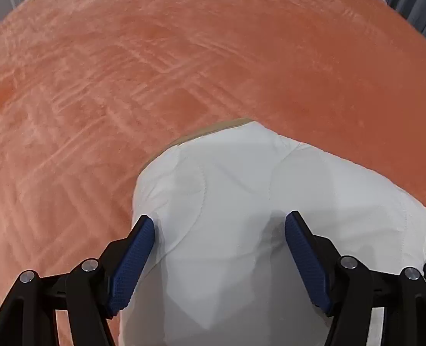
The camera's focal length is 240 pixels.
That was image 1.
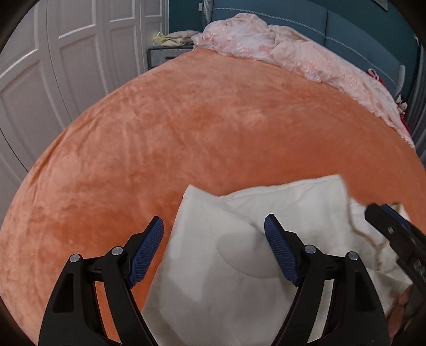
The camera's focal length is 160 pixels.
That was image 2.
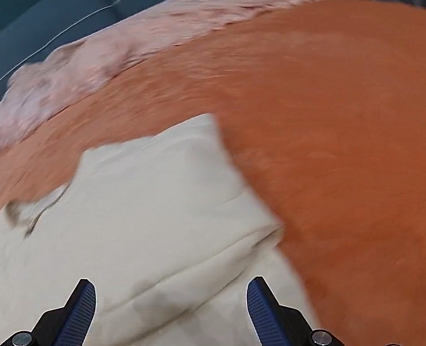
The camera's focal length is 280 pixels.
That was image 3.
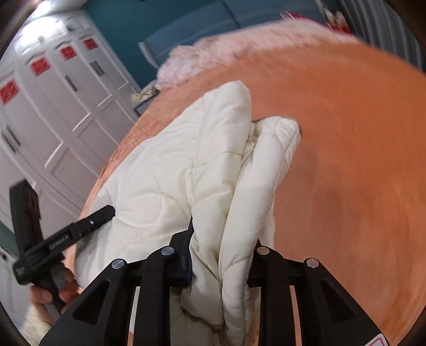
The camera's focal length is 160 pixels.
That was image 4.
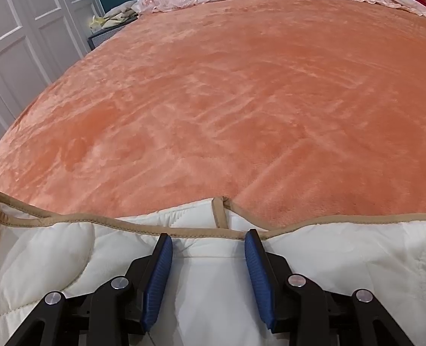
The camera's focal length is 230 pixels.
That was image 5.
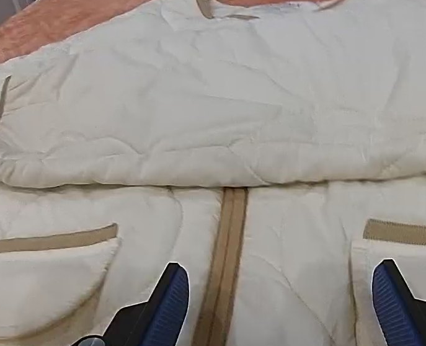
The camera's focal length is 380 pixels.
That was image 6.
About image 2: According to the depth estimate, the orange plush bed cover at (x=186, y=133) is 243 mm from the camera.
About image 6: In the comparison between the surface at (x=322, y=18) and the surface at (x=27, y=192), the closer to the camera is the surface at (x=27, y=192).
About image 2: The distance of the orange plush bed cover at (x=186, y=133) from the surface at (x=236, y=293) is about 217 mm.
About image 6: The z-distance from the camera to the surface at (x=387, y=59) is 225 mm.
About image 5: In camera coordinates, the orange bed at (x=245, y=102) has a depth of 214 mm.
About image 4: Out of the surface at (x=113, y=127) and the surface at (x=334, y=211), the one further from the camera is the surface at (x=113, y=127).
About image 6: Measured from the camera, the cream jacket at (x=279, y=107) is 209 mm away.
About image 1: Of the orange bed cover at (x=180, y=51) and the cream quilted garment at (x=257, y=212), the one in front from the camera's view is the cream quilted garment.
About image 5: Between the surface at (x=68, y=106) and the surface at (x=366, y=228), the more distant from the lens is the surface at (x=68, y=106).
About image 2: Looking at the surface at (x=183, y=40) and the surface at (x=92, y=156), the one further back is the surface at (x=183, y=40).
